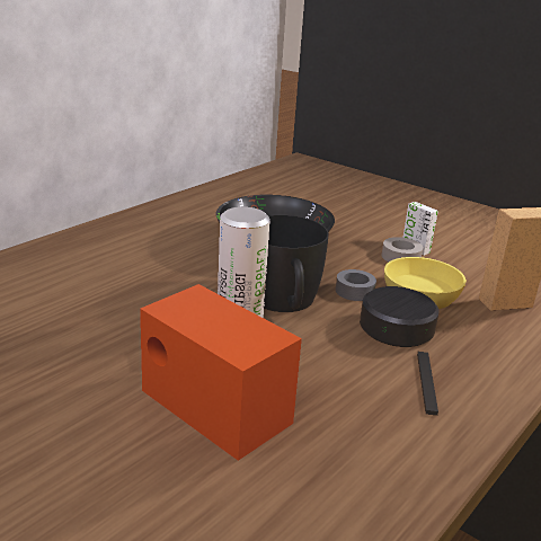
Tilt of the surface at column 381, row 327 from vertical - 0°
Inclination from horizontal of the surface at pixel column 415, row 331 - 90°
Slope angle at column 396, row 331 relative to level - 90°
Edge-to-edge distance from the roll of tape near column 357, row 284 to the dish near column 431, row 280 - 11 mm
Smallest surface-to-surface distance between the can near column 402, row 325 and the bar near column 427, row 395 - 12 mm
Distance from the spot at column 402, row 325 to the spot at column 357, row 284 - 116 mm
